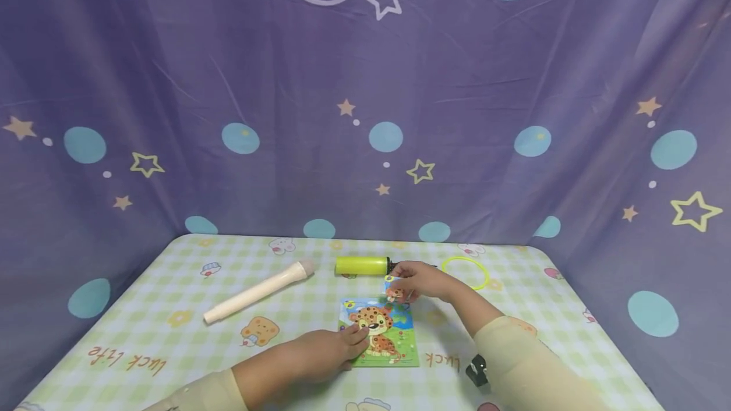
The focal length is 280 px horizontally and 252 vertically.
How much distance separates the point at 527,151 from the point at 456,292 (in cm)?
38.2

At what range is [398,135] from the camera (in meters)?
0.586

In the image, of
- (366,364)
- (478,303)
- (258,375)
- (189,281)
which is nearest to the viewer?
(258,375)

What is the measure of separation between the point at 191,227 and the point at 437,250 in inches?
25.91

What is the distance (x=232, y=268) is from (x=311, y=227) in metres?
0.211

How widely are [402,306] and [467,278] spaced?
0.188m

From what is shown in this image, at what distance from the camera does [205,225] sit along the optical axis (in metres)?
0.747

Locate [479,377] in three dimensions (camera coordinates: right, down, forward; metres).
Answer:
(0.172, 0.289, 0.415)

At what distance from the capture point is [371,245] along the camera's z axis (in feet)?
2.549

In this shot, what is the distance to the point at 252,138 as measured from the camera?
22.83 inches

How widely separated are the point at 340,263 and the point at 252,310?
0.209m

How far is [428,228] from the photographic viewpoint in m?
0.740

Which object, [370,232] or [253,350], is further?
[370,232]

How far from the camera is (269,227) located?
29.17 inches

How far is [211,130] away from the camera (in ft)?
1.864

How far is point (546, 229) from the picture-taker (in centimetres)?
73.5

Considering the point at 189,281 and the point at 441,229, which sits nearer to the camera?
the point at 189,281

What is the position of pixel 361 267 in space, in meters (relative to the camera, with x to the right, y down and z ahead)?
(-0.008, 0.161, 0.652)

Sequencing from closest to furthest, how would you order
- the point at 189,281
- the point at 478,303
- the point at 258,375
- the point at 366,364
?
the point at 258,375 < the point at 478,303 < the point at 366,364 < the point at 189,281

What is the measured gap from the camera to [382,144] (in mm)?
600

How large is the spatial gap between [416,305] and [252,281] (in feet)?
1.201

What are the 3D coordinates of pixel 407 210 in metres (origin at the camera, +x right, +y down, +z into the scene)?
(0.107, 0.013, 0.701)

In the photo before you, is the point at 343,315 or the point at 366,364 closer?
the point at 366,364
